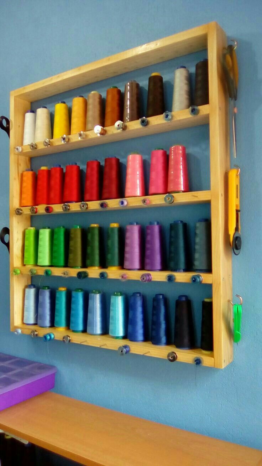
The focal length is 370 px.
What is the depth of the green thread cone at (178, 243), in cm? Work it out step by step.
Edges: (177, 220), (177, 272)
Actual size ~ 15.4 cm
Size in pixels = 272 - 220 = 52 px
Depth = focal length * actual size / size in pixels = 370 * 15.4 / 52 = 109.6 cm
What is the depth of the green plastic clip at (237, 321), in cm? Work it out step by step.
Edges: (237, 303), (237, 343)
Actual size ~ 10.9 cm
Size in pixels = 343 - 303 = 40 px
Depth = focal length * actual size / size in pixels = 370 * 10.9 / 40 = 100.8 cm
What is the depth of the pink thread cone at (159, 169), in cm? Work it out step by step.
Edges: (159, 149), (157, 194)
Actual size ~ 14.2 cm
Size in pixels = sqrt((159 - 157)**2 + (194 - 149)**2) = 45 px
Depth = focal length * actual size / size in pixels = 370 * 14.2 / 45 = 116.8 cm
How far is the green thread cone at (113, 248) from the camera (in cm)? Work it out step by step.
Edges: (113, 223), (113, 268)
Actual size ~ 15.1 cm
Size in pixels = 268 - 223 = 45 px
Depth = focal length * actual size / size in pixels = 370 * 15.1 / 45 = 124.2 cm
